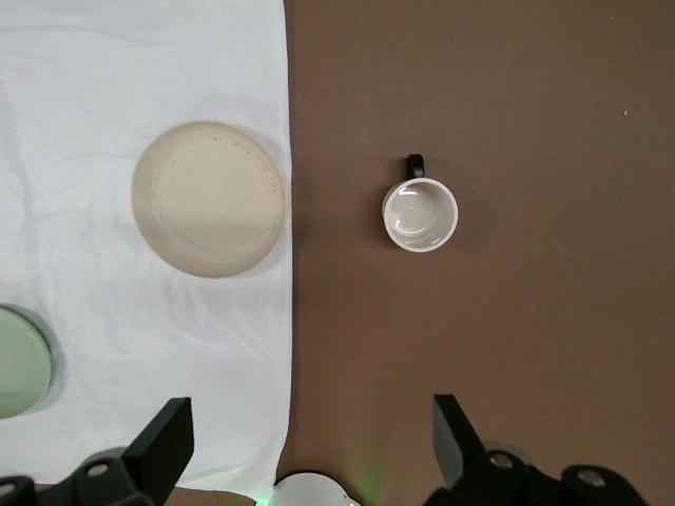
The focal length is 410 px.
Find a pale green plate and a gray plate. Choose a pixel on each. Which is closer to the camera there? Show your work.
Pale green plate: at (16, 364), depth ≈ 66.6 cm
Gray plate: at (209, 198), depth ≈ 60.3 cm
Comparison: 60.3 < 66.6
Closer to the camera: gray plate
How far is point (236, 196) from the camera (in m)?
0.601
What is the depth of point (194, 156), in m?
0.590
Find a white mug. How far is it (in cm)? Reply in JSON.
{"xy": [419, 213], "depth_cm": 60.7}
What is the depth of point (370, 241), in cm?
62.4
